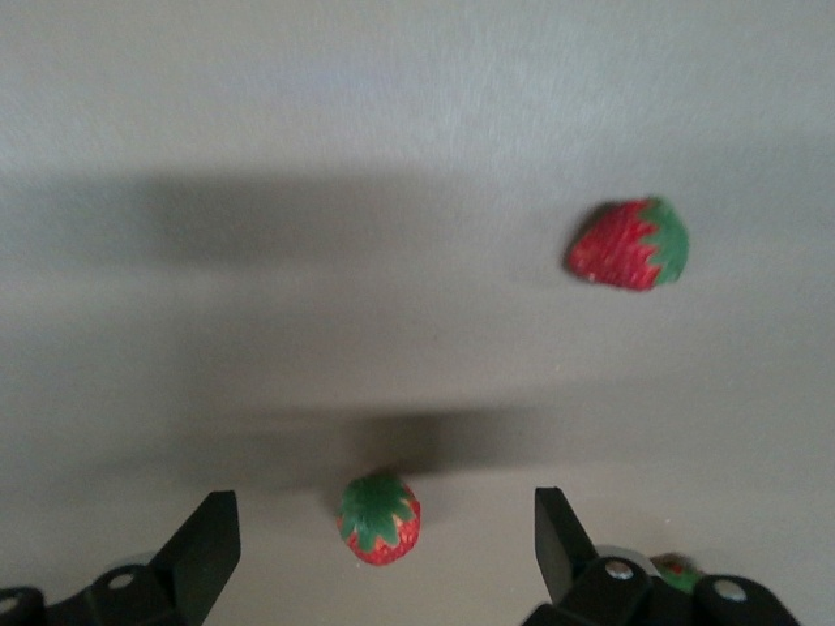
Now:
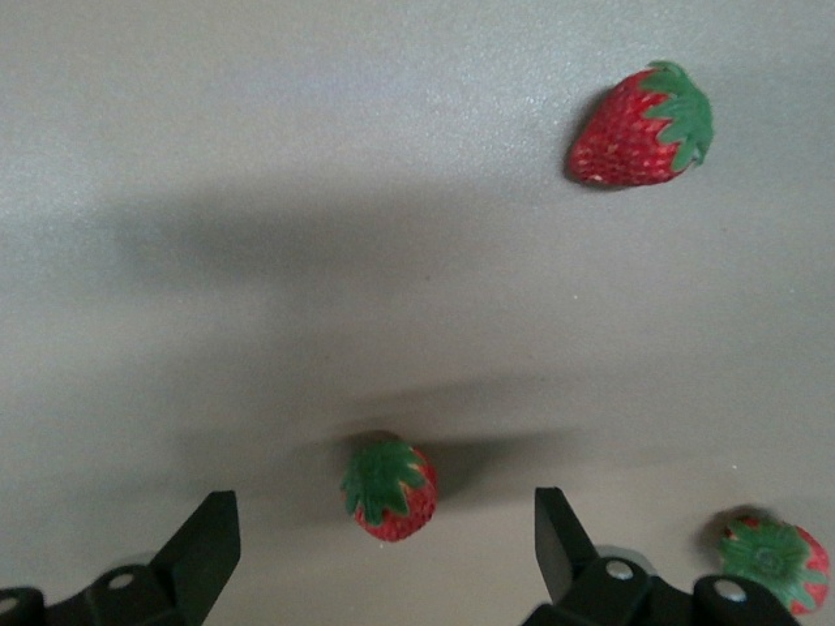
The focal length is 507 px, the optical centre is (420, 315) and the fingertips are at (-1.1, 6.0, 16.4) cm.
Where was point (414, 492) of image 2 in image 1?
[402, 524]
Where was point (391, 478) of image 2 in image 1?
[384, 511]
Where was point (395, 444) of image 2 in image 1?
[390, 480]
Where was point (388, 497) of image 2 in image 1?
[380, 527]
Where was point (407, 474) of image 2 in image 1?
[398, 507]
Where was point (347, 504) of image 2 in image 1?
[342, 528]
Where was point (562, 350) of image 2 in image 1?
[540, 410]
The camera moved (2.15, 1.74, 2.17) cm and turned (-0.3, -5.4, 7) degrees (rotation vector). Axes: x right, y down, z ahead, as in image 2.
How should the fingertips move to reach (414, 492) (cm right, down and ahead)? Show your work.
Match in image 1: (402, 524)
Lens distortion: small
With the camera's turn undone = (402, 524) rotated by (0.3, 5.4, -7) degrees = (475, 519)
Parallax in x = 475 − 414 = 61 px
Pixels from centre = 475 − 420 = 55 px
Depth = (focal length × move right − pixels from centre × move ahead) / parallax = (507 × 2.15 − 55 × 2.17) / 61 = (1090.05 − 119.35) / 61 = 970.7 / 61 = 15.9 cm
Right of the camera = (x − centre x) × depth / focal length = (414 − 420) × 15.9 / 507 = -0.2 cm
Down from the camera = (y − centre y) × depth / focal length = (492 − 315) × 15.9 / 507 = 5.6 cm
From the fingertips = (right, down, depth) − fingertips = (-0.2, 5.6, 15.9) − (-1.1, 6.0, 16.4) = (0.9, -0.4, -0.5) cm
If I closed now, would that point be between the fingertips? yes
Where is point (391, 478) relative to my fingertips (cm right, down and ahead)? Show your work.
Match in image 1: (384, 511)
Lens distortion: small
With the camera's turn undone = (384, 511) rotated by (0.3, 5.4, -7) degrees = (456, 508)
Parallax in x = 456 − 391 = 65 px
Pixels from centre = 456 − 420 = 36 px
Depth = (focal length × move right − pixels from centre × move ahead) / parallax = (507 × 2.15 − 36 × 2.17) / 65 = (1090.05 − 78.12) / 65 = 1011.93 / 65 = 15.6 cm
Right of the camera = (x − centre x) × depth / focal length = (391 − 420) × 15.6 / 507 = -0.9 cm
Down from the camera = (y − centre y) × depth / focal length = (478 − 315) × 15.6 / 507 = 5.0 cm
From the fingertips = (right, down, depth) − fingertips = (-0.9, 5.0, 15.6) − (-1.1, 6.0, 16.4) = (0.2, -1.0, -0.8) cm
If I closed now, would that point be between the fingertips? maybe
